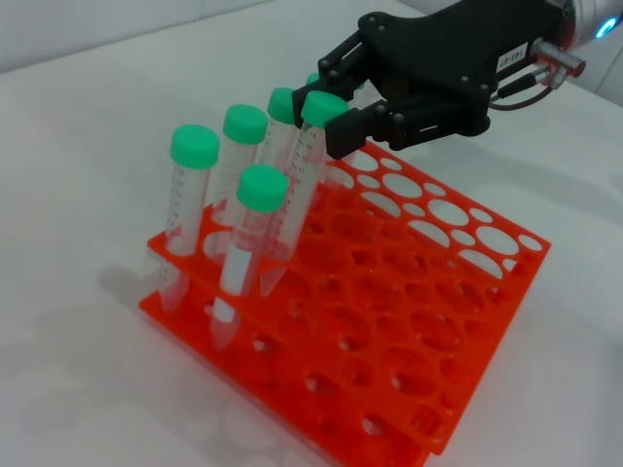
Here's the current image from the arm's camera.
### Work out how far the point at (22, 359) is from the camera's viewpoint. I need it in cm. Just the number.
28.2

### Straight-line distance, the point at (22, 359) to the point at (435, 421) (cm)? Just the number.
19.1

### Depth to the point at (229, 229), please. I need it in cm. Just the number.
31.1

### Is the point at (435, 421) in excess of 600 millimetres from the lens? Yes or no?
No

